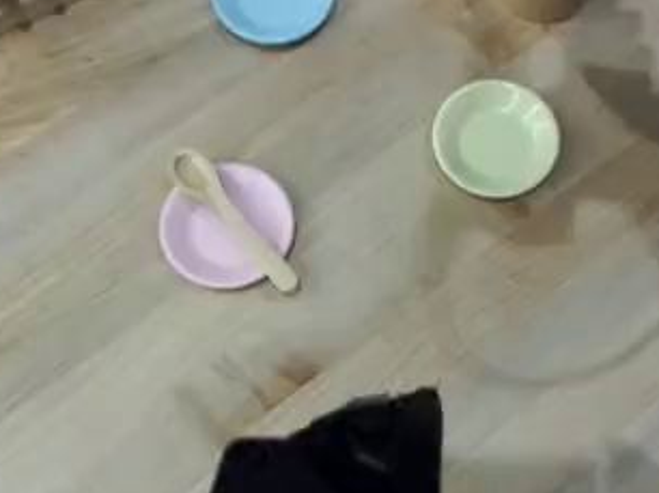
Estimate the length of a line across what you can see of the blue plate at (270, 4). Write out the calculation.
Actual size ≈ 7.8 cm
Edges: (212, 4), (334, 4)
Size in pixels = 334 - 212 = 122 px
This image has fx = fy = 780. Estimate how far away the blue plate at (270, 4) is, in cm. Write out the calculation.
Depth = focal length * actual size / size in pixels = 780 * 7.8 / 122 = 49.9 cm
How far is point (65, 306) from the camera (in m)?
0.463
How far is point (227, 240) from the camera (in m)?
0.474
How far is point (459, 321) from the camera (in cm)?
47.3
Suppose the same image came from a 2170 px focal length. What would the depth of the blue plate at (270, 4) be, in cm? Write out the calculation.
Depth = focal length * actual size / size in pixels = 2170 * 7.8 / 122 = 138.7 cm
